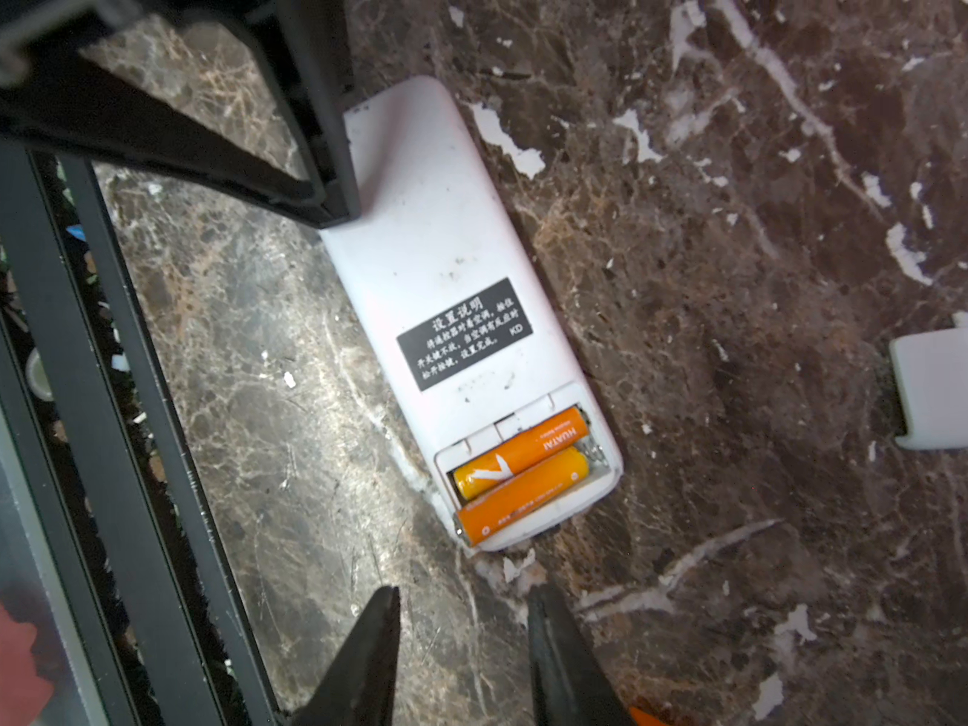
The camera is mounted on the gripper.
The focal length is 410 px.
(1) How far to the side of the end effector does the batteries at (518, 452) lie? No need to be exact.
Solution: right 0.02 m
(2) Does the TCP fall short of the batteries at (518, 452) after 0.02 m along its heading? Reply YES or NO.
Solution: YES
